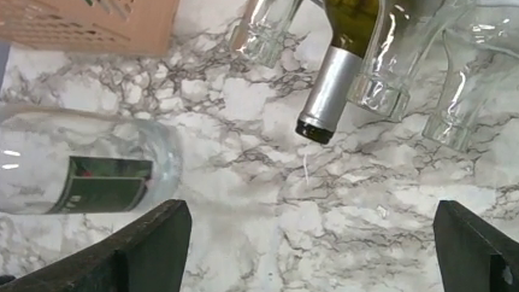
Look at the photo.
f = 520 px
Operator: The black cap at (310, 132) left of the jaws?
A: No B: Yes
Robot: B
Operator: Advancing 300 mm: do the gripper fingertips pass the black cap at (310, 132)?
A: No B: Yes
Robot: B
